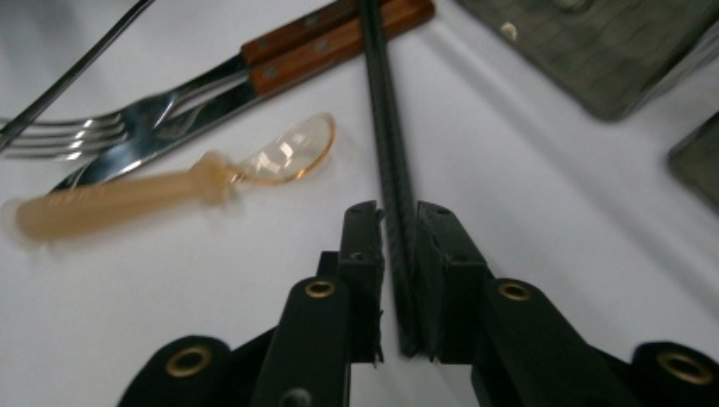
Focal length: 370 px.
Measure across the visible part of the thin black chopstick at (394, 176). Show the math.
Real span ≈ 1.1 cm
Edge pixels: (381, 178), (409, 175)
Apparent span = sqrt((409 - 381)^2 + (178 - 175)^2) = 28 px
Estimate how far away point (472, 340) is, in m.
0.073
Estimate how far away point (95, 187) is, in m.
0.142
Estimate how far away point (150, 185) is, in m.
0.143
